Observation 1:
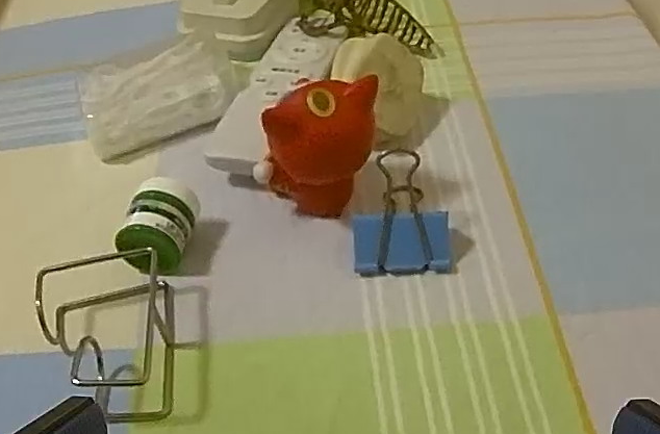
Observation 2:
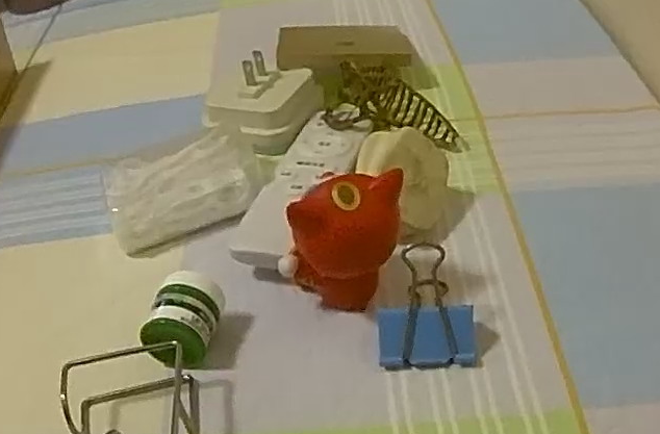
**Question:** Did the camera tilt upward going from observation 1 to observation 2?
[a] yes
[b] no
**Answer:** [a] yes

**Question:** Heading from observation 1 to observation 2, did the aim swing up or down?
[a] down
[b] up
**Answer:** [b] up

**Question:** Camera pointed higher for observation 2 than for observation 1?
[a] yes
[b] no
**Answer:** [a] yes

